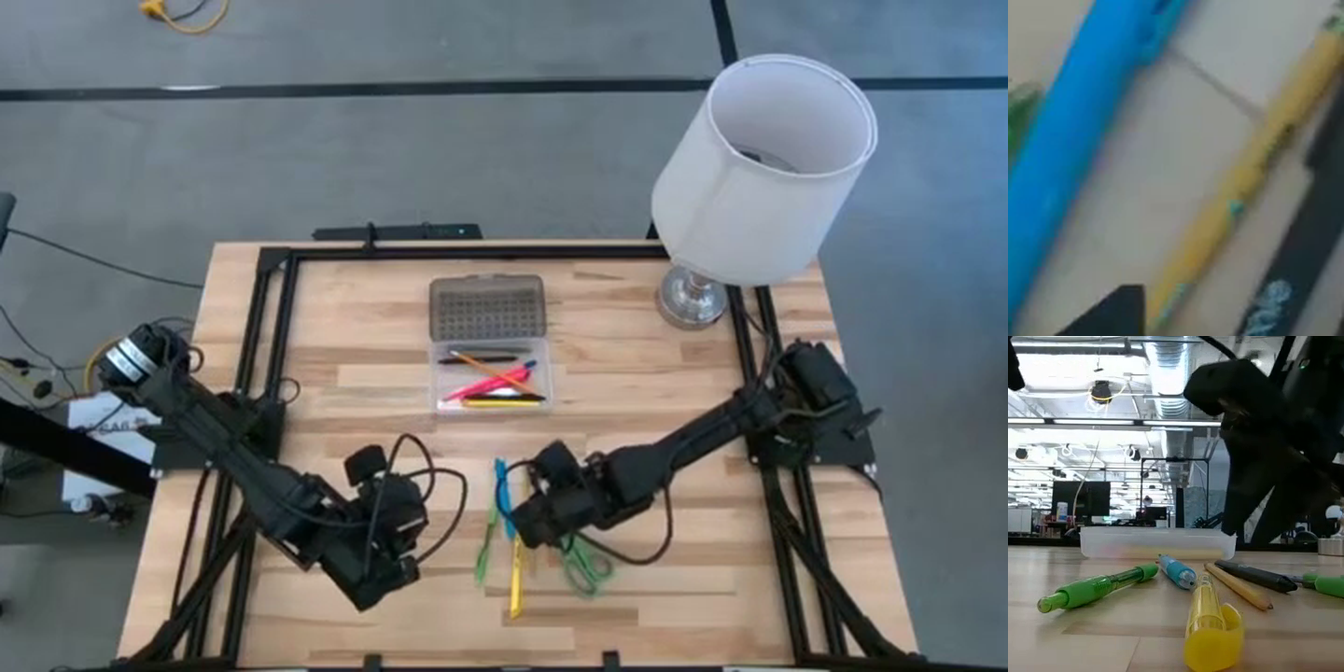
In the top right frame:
Give the depth of the black pen @ 1281,280 relative to the camera.
1: 2.6 inches
2: 0.6 inches
3: 5.3 inches
4: 1.2 inches
3: 5.3 inches
What's the range from the camera to the point at 1070,198?
1: 12.3 inches
2: 2.8 inches
3: 5.9 inches
3: 5.9 inches
Please report the distance between the lens and the point at 1053,225.
1: 5.9 inches
2: 2.9 inches
1: 5.9 inches
Depth estimate for the point at 1034,164, please.
1: 3.3 inches
2: 1.9 inches
3: 5.8 inches
4: 1.1 inches
3: 5.8 inches
How far away does the point at 1214,320 sit from the point where this was shot?
1: 14.9 inches
2: 3.5 inches
3: 5.6 inches
4: 9.2 inches
3: 5.6 inches
Compute the depth of the point at 1084,246 in camera coordinates.
1: 3.2 inches
2: 6.0 inches
2: 6.0 inches
Need depth of the point at 1317,168 from the camera.
1: 5.4 inches
2: 2.9 inches
1: 5.4 inches
